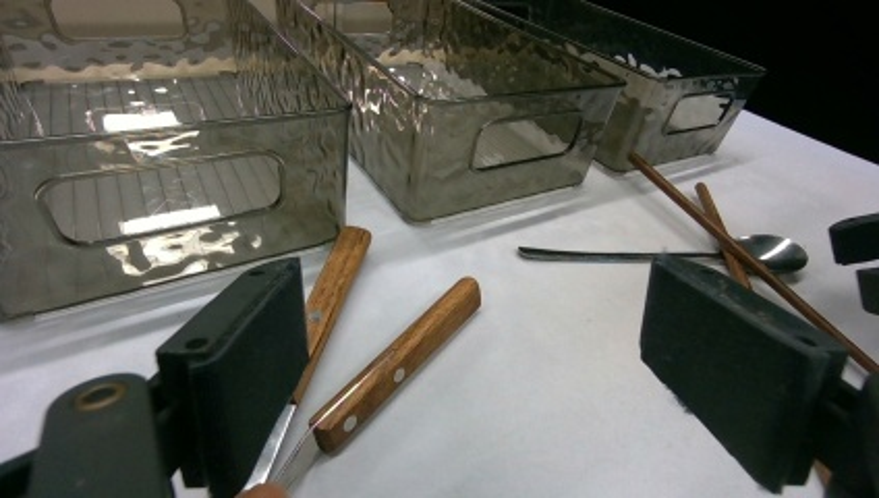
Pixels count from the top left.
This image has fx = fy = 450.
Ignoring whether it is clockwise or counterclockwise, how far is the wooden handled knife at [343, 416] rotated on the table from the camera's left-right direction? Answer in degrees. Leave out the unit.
54
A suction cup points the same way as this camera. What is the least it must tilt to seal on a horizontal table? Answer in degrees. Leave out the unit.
51
